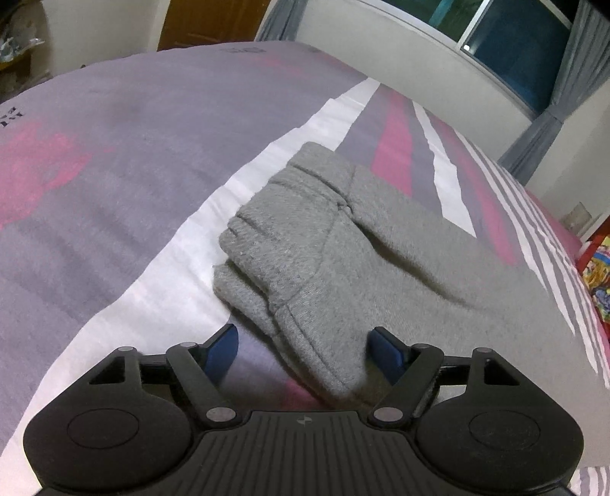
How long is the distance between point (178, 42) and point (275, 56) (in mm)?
1664

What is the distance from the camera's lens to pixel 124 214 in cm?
13.9

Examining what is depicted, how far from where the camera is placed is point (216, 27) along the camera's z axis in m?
1.333

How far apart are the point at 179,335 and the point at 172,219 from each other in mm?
72

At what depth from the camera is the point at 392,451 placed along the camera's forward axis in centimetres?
4.7

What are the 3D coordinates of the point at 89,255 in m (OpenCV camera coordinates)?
(-0.108, -0.004, 0.116)

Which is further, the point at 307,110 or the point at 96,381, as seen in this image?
the point at 307,110

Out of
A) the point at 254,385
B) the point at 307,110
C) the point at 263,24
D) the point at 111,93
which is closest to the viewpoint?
the point at 254,385

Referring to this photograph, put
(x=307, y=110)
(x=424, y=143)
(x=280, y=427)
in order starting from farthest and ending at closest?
(x=424, y=143)
(x=307, y=110)
(x=280, y=427)

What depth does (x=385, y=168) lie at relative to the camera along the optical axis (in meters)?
0.299

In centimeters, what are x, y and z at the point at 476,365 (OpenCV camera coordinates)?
(5.8, 3.4, 7.6)

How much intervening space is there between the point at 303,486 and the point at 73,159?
225 mm

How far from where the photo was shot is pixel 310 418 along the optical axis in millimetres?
60

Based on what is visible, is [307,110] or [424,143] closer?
[307,110]

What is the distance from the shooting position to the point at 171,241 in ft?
0.471

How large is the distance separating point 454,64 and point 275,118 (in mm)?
1718

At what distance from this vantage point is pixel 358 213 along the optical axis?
18.3cm

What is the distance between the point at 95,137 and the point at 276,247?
18.0cm

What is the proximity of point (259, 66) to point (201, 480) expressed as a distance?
53.3 centimetres

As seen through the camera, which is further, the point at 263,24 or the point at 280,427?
the point at 263,24

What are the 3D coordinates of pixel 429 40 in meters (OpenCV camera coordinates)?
(0.773, -1.336, 1.177)

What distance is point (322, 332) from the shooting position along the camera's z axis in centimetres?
12.6

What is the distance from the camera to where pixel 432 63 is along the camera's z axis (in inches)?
50.09
